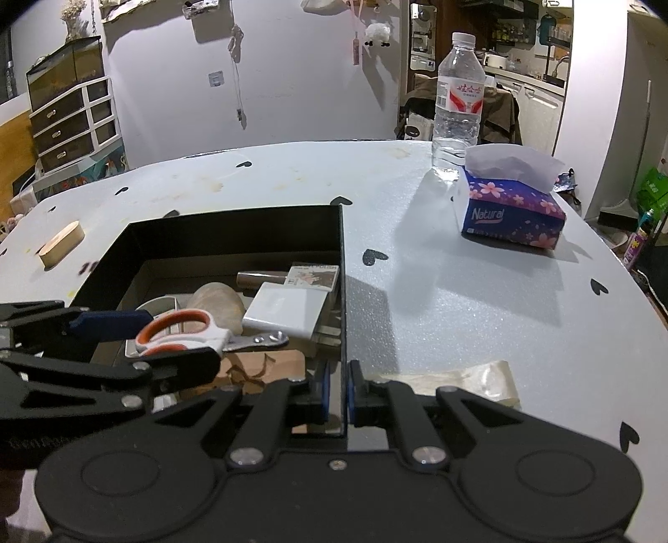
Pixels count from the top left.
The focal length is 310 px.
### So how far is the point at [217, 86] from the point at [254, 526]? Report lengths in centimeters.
approximately 122.6 centimeters

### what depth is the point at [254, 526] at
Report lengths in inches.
approximately 1.4 inches

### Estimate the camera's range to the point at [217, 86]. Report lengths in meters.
approximately 0.886 meters

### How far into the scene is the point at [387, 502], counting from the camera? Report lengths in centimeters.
approximately 4.3 centimeters

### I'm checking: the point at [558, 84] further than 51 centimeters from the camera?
yes

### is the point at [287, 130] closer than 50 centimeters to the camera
no

